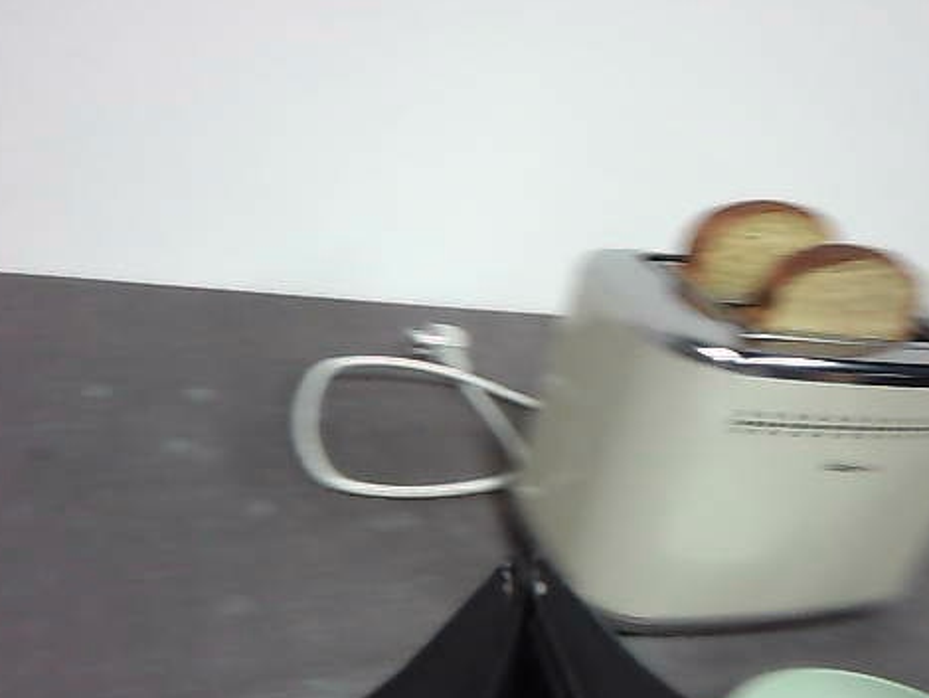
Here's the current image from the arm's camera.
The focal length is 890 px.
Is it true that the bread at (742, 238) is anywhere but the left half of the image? yes
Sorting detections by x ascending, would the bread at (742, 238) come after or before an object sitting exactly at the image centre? after
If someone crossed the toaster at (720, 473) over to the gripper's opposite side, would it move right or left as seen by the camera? left
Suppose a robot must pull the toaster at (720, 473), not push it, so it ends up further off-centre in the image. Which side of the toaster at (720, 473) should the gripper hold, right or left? right
